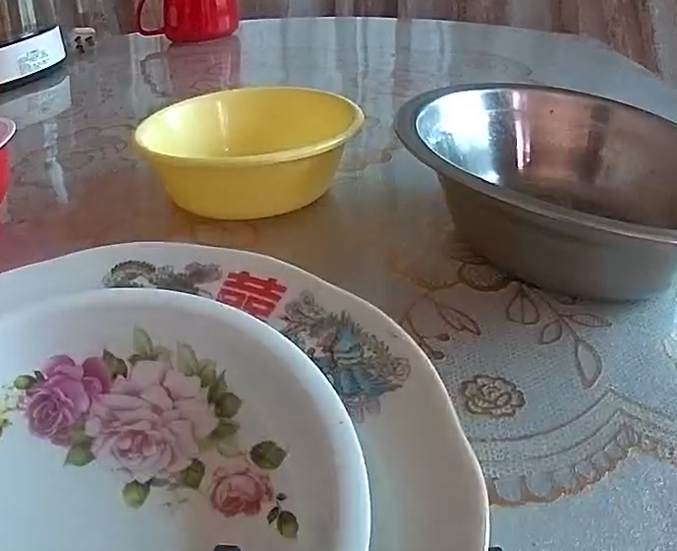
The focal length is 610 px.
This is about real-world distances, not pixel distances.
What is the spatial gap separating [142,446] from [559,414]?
130 mm

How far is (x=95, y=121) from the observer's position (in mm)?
447

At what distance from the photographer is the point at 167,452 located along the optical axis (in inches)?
5.88

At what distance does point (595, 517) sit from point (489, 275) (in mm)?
122

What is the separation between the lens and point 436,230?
0.283 m

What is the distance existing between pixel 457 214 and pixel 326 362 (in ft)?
0.406

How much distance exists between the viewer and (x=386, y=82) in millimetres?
495

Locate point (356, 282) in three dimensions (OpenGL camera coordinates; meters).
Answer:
(0.007, -0.003, -0.246)

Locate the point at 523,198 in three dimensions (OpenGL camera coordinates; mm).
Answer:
(62, 28, -199)

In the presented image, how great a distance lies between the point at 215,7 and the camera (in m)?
0.652

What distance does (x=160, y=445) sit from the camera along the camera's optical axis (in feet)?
0.497

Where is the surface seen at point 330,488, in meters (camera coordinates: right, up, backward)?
(-0.002, -0.044, -0.119)

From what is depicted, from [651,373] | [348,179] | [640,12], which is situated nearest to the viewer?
[651,373]

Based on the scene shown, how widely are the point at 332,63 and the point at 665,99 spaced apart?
332mm

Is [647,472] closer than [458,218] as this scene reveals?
Yes

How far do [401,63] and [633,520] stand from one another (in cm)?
49.0

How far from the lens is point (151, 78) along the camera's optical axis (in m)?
0.540

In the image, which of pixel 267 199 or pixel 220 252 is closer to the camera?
pixel 220 252

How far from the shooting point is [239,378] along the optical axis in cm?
15.7

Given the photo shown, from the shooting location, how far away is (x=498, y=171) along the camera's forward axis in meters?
0.295

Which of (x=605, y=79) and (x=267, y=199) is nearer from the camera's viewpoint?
(x=267, y=199)

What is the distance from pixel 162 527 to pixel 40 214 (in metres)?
0.244

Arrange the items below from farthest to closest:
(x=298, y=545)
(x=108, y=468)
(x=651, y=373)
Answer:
1. (x=651, y=373)
2. (x=108, y=468)
3. (x=298, y=545)
